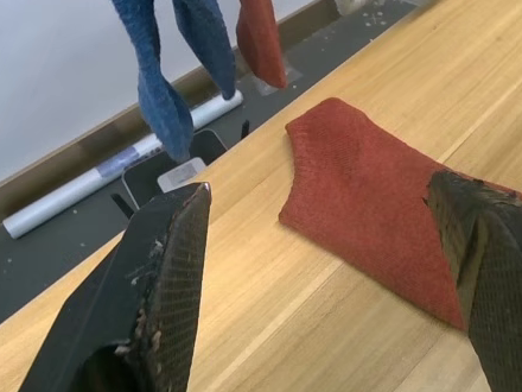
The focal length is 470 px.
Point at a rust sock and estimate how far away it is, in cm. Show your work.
Location: (361, 183)
Opposite edges: (352, 264), (420, 153)
Apparent size = √((420 - 352)² + (264 - 153)²) = 130 px
Physical size ≈ 7.7 cm
Distance = focal length × physical size / apparent size = 470 × 7.7 / 130 = 27.8 cm
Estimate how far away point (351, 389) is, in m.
0.221
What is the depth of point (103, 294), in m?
0.063
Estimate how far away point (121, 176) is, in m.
1.012
